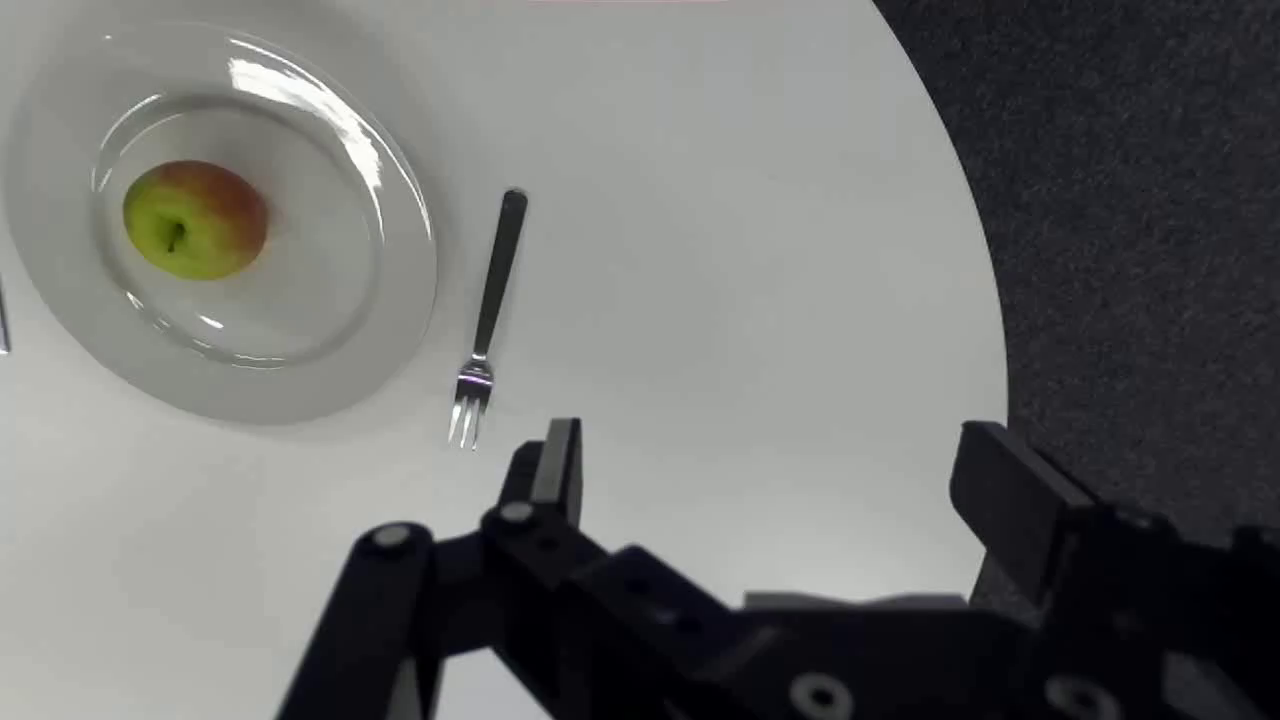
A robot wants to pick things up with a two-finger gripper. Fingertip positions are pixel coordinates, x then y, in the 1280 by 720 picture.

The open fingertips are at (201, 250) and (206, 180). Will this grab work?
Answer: No

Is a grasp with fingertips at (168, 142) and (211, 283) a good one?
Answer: Yes

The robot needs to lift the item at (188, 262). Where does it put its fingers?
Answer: [[147, 149], [256, 281]]

